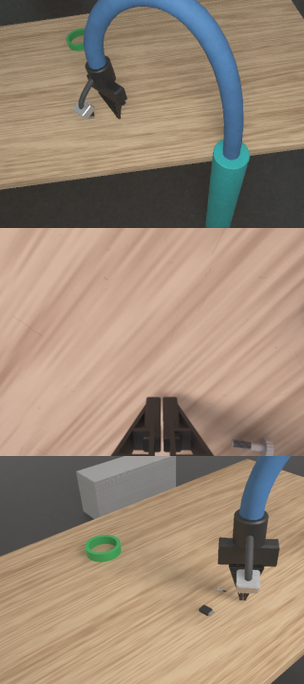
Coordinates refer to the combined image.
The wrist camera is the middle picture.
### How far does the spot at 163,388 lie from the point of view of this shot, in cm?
13.5 cm

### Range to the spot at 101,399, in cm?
14.0 cm

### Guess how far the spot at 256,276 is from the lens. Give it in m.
0.110 m

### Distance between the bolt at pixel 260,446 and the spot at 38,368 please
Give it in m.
0.118 m

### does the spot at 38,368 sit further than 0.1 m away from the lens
yes

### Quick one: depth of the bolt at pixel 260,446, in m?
0.139 m

